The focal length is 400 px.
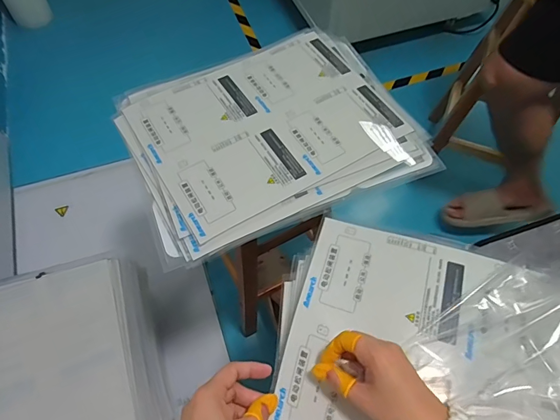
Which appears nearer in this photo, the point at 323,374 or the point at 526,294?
the point at 323,374

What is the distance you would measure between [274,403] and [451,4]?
1783 mm

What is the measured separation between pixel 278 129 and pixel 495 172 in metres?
0.816

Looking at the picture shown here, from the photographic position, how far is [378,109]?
642 mm

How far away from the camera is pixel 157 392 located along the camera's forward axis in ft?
2.692

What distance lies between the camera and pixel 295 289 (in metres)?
0.504

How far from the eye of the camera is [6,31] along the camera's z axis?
176.0 centimetres

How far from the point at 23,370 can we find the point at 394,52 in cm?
174.0

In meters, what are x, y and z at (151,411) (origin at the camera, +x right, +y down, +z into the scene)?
(-0.248, 0.390, 0.774)

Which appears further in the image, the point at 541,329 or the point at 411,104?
the point at 411,104

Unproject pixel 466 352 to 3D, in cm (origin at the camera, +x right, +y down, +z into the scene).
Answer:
(20.6, 15.7, 44.2)

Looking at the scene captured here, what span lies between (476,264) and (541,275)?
0.073m

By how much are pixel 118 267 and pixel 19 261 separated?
0.521 metres

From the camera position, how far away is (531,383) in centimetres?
42.3

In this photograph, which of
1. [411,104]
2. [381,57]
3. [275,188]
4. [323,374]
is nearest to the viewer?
[323,374]

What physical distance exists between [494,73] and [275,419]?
74.7 centimetres

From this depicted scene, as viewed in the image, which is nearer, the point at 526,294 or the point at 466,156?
the point at 526,294

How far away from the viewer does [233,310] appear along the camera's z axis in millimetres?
1141

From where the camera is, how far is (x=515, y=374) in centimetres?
42.8

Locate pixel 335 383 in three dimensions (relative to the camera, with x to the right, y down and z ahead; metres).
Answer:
(0.054, 0.170, 0.393)

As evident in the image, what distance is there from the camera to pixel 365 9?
60.53 inches

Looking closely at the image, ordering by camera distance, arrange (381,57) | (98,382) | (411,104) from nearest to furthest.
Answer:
(98,382), (411,104), (381,57)

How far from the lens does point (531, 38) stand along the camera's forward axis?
34.39 inches
